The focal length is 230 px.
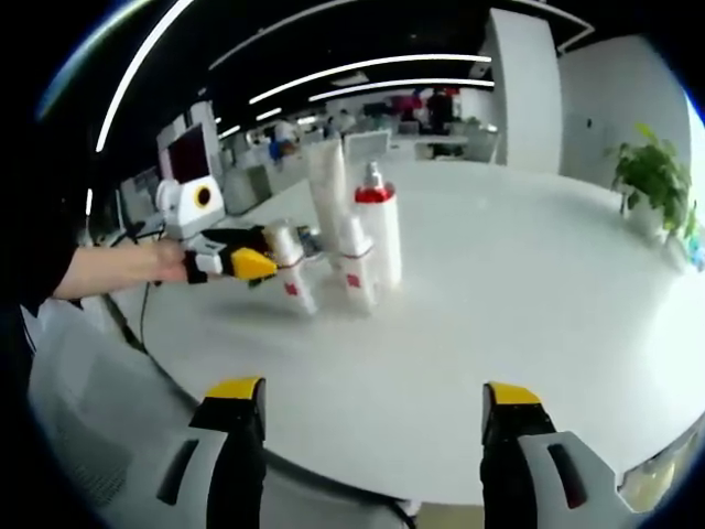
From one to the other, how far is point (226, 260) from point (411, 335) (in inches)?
8.08

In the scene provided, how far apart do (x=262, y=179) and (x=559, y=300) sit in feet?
11.891

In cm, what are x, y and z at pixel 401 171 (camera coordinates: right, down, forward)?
(13.6, -41.1, 84.2)

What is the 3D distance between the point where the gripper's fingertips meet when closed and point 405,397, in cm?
7.5

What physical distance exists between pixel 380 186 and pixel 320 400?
211mm

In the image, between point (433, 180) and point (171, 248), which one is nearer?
point (171, 248)

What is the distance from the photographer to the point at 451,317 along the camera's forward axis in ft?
0.800

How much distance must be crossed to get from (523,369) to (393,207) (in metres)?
0.211

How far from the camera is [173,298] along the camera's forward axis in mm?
364

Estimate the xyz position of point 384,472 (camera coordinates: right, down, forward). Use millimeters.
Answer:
(14, 146, 129)

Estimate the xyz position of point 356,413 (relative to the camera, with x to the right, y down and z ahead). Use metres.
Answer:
(-0.009, 0.117, 0.174)

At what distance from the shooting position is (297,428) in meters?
0.166

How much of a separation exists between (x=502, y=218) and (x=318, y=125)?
16.479 feet

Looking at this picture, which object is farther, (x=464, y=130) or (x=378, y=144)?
(x=464, y=130)

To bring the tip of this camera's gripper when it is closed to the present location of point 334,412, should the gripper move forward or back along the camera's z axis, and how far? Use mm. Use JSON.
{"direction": "forward", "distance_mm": 49}

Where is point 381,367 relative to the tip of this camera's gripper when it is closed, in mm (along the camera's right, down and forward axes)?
(3, 31, 82)

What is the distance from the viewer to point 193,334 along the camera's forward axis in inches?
10.75

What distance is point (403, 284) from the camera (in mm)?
301

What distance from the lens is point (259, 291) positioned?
33.5 centimetres

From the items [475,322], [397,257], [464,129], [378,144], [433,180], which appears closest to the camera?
[475,322]

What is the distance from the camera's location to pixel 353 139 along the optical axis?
1.582 meters

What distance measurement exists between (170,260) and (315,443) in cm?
26.5

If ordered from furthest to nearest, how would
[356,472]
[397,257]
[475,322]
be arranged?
[397,257]
[475,322]
[356,472]

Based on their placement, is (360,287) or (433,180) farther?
(433,180)

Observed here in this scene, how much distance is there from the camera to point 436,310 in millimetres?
257

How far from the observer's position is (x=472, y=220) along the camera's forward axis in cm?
42.6

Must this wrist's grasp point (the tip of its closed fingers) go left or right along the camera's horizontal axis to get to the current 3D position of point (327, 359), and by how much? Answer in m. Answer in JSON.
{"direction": "left", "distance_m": 0.051}
